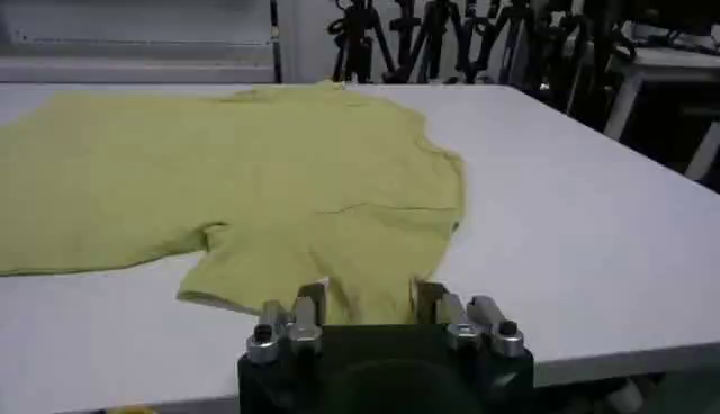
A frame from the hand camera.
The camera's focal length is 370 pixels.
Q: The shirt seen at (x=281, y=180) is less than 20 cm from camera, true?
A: no
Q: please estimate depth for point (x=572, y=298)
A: about 23.8 cm
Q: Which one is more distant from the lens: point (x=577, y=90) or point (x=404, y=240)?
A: point (x=577, y=90)
